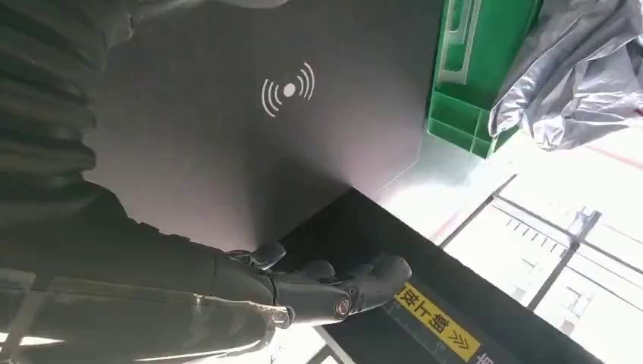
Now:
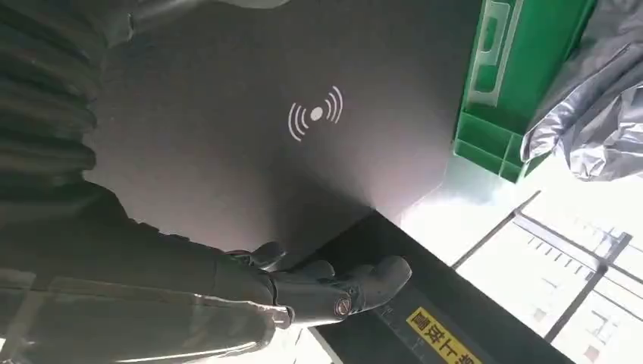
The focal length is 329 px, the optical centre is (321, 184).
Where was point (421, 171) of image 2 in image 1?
[397, 150]
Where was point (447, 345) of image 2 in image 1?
[422, 308]
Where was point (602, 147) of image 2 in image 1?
[560, 117]
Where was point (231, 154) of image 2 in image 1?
[206, 129]
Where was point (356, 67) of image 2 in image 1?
[325, 44]
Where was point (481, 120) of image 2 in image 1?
[452, 98]
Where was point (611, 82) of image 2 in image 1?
[566, 55]
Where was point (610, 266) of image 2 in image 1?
[581, 243]
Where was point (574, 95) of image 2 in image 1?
[534, 69]
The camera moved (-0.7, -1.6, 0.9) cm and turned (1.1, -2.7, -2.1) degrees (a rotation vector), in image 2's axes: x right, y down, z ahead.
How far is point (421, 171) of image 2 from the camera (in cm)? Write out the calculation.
Same point in image 1: (397, 150)
Lens distortion: small
Without the rotation = (397, 150) rotated by (-1.1, 2.7, 2.1) degrees = (414, 159)
Disparity in y = 159 − 171 = -12 px
Pixels from centre = 159 − 184 = -25 px
Depth = (focal length × move down − pixels from centre × move ahead) ÷ disparity = (329 × (-1.6) − (-25) × 0.9) ÷ (-12) = (-526.4 − (-22.5)) ÷ (-12) = -503.9 ÷ (-12) = 42.0 cm
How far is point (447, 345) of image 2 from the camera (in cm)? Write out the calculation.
Same point in image 1: (422, 308)
Lens distortion: small
Without the rotation = (422, 308) rotated by (-1.1, 2.7, 2.1) degrees = (435, 321)
Disparity in y = 321 − 345 = -24 px
Pixels from centre = 321 − 184 = 137 px
Depth = (focal length × move down − pixels from centre × move ahead) ÷ disparity = (329 × (-1.6) − 137 × 0.9) ÷ (-24) = (-526.4 − 123.3) ÷ (-24) = -649.7 ÷ (-24) = 27.1 cm
